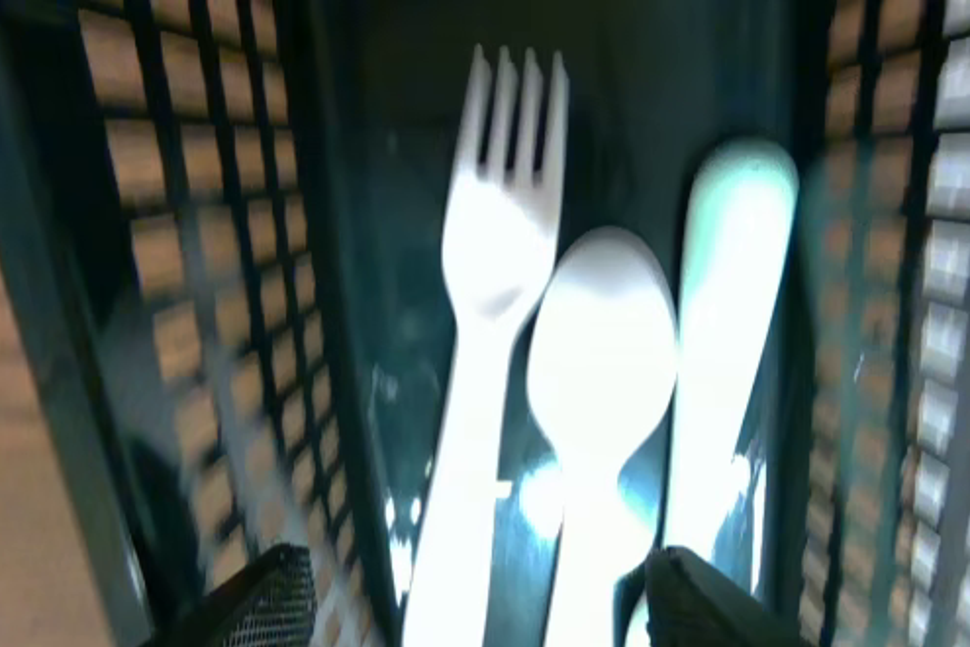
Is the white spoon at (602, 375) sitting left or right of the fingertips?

right

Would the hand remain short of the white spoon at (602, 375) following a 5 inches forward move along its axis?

no

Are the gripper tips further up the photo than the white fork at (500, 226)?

no

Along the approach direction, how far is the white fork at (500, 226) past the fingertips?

around 6.8 centimetres

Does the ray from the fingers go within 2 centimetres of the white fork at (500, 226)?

no

